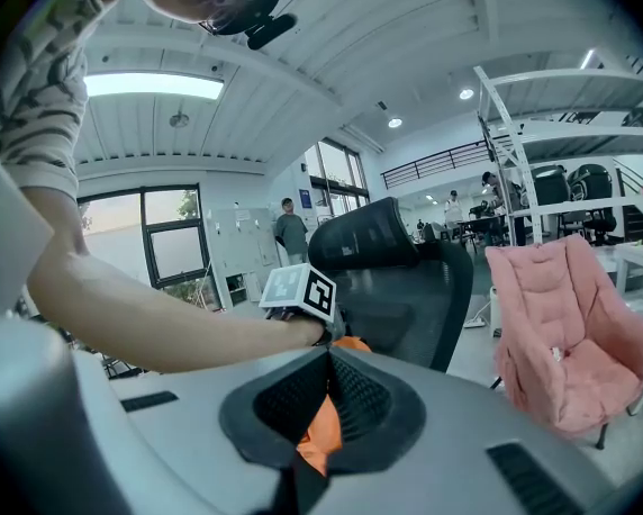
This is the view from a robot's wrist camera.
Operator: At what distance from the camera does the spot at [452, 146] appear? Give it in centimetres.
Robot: That's 376.1 centimetres.
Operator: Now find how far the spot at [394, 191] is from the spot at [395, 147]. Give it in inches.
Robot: My estimate is 57.8 inches.
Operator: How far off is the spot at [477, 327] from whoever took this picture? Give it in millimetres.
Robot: About 1194 millimetres.
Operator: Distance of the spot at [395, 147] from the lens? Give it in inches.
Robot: 187.8 inches from the camera.
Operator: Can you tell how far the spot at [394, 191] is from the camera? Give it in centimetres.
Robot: 518.8 centimetres, roughly.
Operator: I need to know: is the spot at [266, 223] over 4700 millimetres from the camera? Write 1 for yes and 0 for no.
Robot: 0
